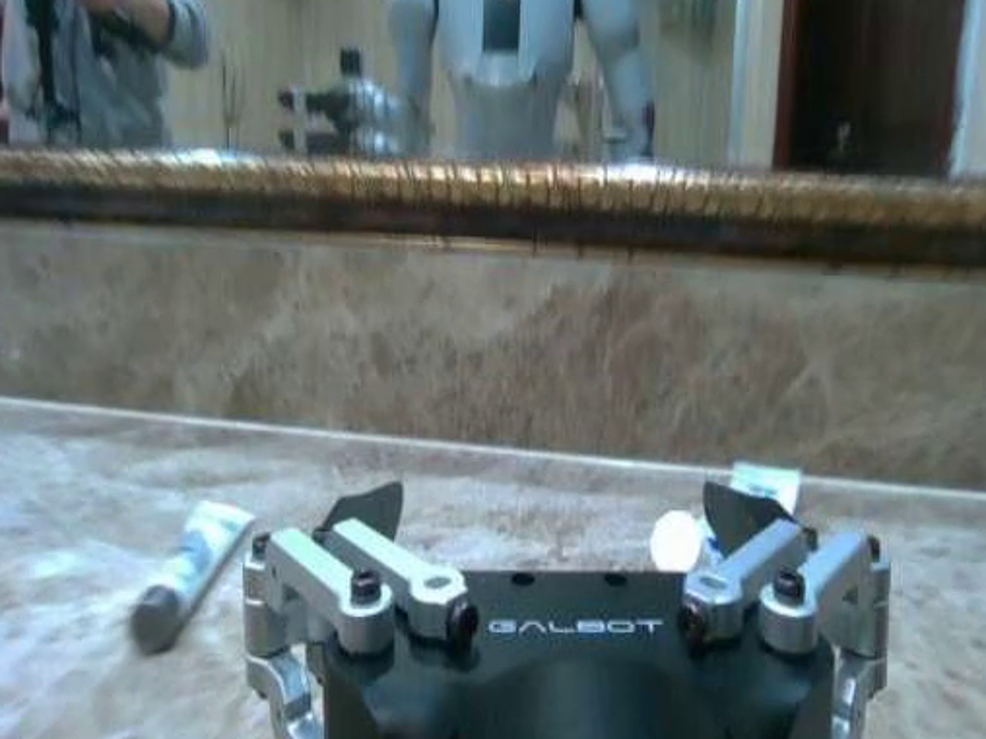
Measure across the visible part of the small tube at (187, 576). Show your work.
Real span ≈ 2.7 cm
Endpoints: (165, 563), (208, 590)
Span in the image = √((208 − 165)² + (590 − 563)²) = 51 px
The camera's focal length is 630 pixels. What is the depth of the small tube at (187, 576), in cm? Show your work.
Distance from the camera = focal length × real span / span in the image = 630 × 2.7 / 51 = 33.4 cm
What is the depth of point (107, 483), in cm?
46.1
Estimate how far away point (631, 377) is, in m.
0.51
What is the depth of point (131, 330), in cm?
55.9
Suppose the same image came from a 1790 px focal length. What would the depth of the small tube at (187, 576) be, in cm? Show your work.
Distance from the camera = focal length × real span / span in the image = 1790 × 2.7 / 51 = 94.8 cm
